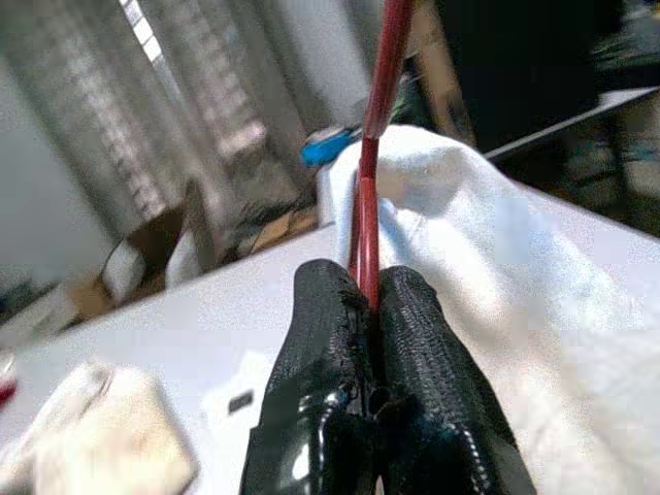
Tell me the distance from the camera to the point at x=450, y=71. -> approx. 85 cm
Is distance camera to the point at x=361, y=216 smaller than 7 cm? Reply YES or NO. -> NO
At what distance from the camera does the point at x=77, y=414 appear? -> approx. 42 cm
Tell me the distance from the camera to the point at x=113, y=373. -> approx. 49 cm
